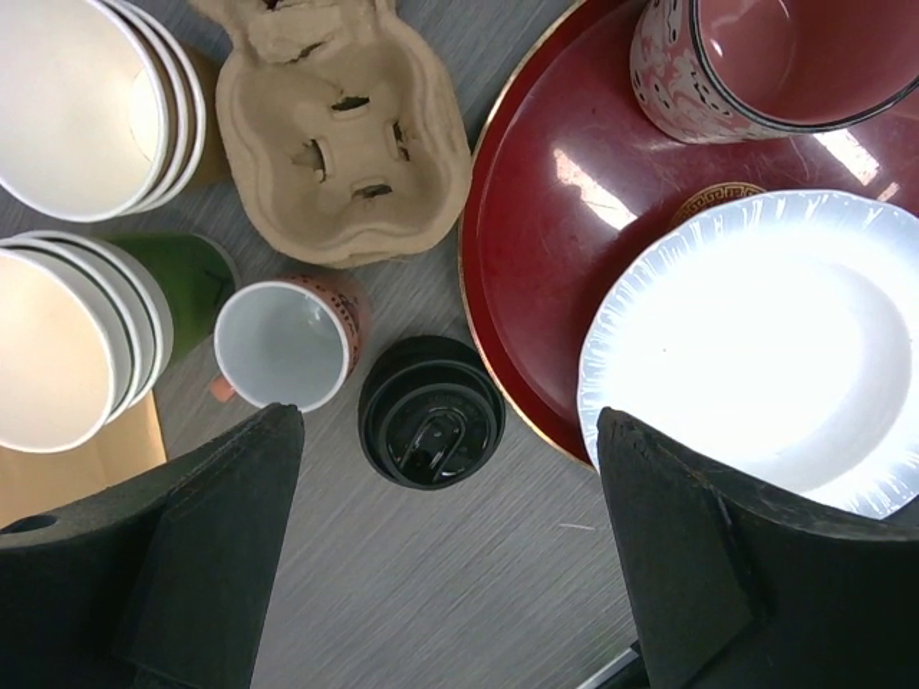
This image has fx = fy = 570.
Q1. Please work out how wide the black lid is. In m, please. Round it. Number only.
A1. 0.08

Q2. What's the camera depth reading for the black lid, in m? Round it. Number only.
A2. 0.32

